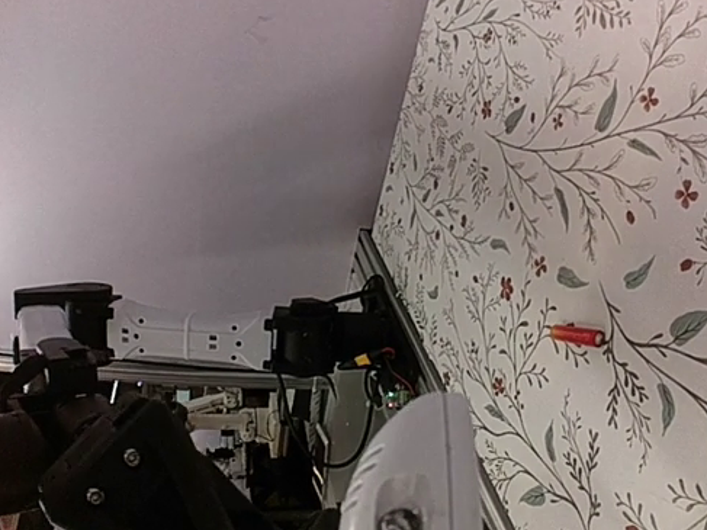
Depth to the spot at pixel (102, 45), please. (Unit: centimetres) Roughly 57 centimetres from the viewpoint.
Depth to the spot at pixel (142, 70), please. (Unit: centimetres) Approximately 60 centimetres.
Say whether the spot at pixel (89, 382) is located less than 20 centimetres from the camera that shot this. nope
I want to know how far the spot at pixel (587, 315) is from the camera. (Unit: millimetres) 279 millimetres, roughly.
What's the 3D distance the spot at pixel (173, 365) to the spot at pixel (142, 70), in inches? I get 20 inches.
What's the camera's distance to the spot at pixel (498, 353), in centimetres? The depth is 37 centimetres.
